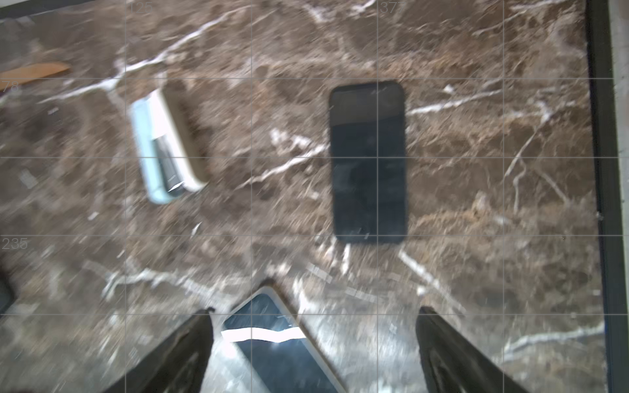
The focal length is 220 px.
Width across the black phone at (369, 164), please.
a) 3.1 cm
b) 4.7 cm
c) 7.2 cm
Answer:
c
